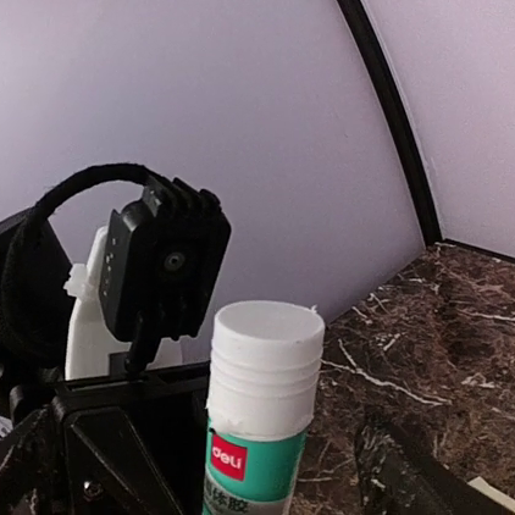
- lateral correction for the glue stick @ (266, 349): Right.
